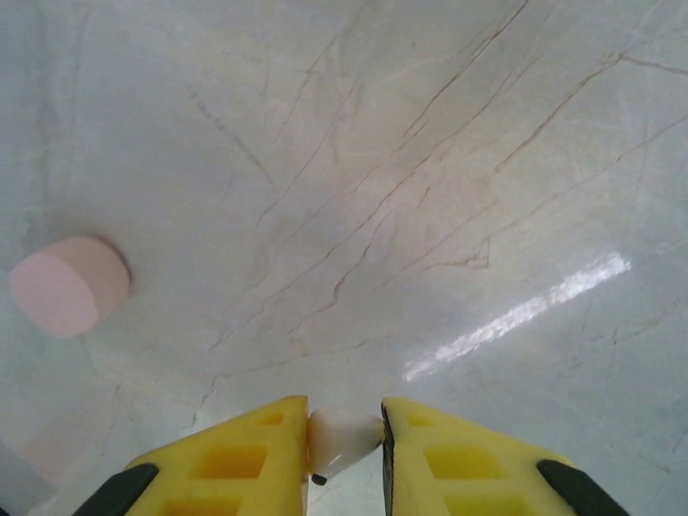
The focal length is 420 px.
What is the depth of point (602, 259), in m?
0.12
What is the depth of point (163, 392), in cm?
23.9
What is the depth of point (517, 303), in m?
0.14
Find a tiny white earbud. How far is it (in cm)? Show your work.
Location: (344, 441)
Endpoints: (346, 411), (346, 468)
Size in pixels = 468 − 411 = 57 px
True size ≈ 1.1 cm
Depth = focal length × true size / size in pixels = 420 × 1.1 / 57 = 8.1 cm
